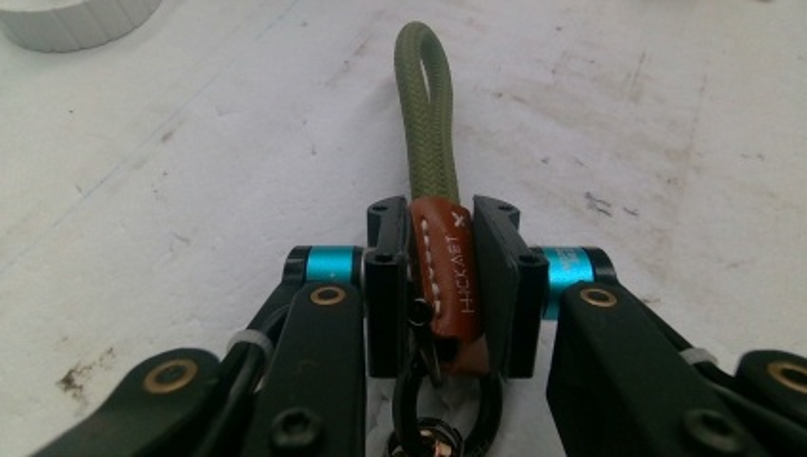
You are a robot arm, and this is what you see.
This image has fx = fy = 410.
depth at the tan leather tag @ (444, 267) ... 8.7 centimetres
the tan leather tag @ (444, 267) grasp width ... 1.3 centimetres
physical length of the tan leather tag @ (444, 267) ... 3.8 centimetres
